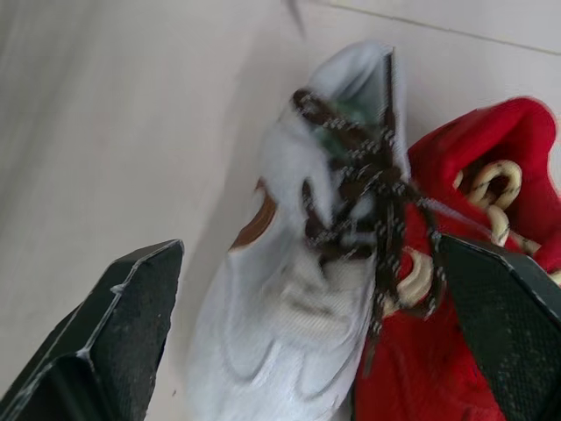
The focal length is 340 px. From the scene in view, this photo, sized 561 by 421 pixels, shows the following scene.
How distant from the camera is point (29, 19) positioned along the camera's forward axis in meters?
0.174

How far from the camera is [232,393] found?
125 mm

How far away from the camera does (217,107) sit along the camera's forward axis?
0.172m

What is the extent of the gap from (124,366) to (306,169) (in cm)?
8.3

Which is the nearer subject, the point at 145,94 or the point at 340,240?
the point at 340,240

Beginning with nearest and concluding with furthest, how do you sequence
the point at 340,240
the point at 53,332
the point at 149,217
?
1. the point at 53,332
2. the point at 340,240
3. the point at 149,217

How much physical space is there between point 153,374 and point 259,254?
0.057m

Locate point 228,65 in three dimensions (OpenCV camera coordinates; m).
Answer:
(-0.025, -0.075, 0.175)

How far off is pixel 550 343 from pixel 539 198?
11.7 cm

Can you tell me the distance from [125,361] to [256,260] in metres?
0.066

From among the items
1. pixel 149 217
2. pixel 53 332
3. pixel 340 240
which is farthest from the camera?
pixel 149 217

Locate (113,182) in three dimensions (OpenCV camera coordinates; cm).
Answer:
(-7.7, -1.4, 16.3)

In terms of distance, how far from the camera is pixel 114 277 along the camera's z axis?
0.233 ft

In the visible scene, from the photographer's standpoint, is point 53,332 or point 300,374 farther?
point 300,374

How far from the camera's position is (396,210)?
11.3 centimetres

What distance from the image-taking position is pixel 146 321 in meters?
0.077

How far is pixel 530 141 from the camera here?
14.8cm

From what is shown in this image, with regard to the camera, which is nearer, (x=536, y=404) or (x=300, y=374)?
(x=536, y=404)

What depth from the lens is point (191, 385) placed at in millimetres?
132

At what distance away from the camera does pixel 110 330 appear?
0.063 m

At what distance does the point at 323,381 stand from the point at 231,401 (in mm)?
34

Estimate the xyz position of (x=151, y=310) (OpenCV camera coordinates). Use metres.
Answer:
(-0.029, 0.022, 0.079)

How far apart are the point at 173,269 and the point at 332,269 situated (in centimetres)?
5.4
